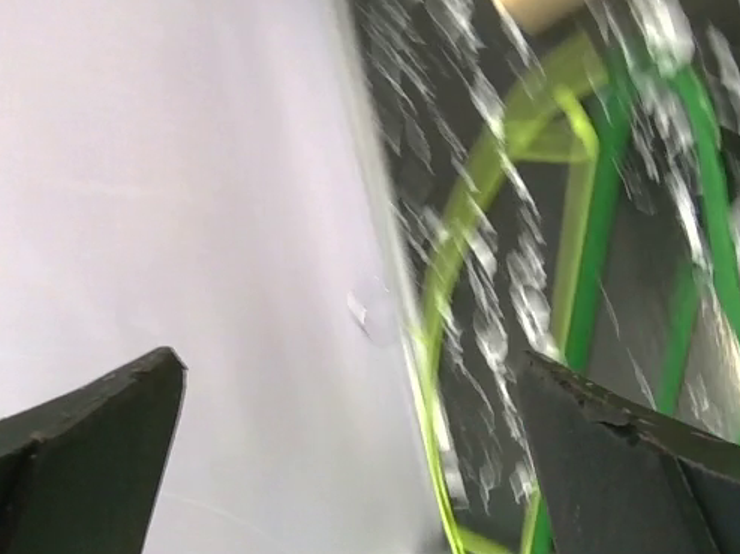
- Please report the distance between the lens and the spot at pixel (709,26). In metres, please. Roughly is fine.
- 0.36 m
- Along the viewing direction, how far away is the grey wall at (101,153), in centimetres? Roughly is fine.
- 40 cm
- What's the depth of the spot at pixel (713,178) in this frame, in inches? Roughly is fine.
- 14 in
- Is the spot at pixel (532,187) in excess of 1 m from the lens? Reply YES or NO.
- NO
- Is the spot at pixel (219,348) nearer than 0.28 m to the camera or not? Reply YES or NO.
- NO
